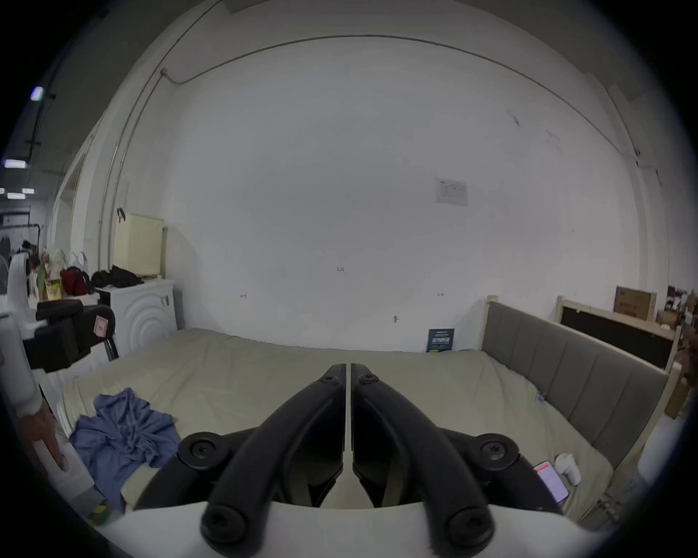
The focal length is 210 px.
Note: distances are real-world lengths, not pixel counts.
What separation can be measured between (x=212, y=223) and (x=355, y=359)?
131.9 centimetres

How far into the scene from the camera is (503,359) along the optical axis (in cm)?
82.3

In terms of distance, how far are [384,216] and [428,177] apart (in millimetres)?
387

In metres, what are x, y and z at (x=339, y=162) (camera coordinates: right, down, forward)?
(-0.063, -0.720, 1.145)

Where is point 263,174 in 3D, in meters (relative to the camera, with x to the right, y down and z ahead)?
(-0.565, -0.695, 1.180)

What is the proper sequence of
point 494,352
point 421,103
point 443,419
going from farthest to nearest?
1. point 421,103
2. point 494,352
3. point 443,419

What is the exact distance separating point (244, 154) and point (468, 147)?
1.561 metres

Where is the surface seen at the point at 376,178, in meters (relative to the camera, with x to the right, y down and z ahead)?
(0.164, -0.609, 1.141)

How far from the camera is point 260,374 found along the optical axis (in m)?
0.803

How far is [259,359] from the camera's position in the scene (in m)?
0.937

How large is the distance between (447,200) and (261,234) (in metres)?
1.182

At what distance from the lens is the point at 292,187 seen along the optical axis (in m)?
1.176

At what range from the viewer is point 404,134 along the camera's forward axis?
110.1cm

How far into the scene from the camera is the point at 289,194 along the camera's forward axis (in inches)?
46.50

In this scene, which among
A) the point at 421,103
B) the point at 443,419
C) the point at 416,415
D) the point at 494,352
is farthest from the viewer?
the point at 421,103

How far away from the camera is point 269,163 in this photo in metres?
1.171

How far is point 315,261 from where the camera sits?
1203mm

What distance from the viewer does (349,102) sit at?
1.100 metres

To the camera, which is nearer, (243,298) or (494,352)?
(494,352)

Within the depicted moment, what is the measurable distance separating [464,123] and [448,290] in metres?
1.215

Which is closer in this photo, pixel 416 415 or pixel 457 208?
pixel 416 415

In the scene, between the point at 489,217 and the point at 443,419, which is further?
the point at 489,217

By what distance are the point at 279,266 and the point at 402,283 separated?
2.451ft
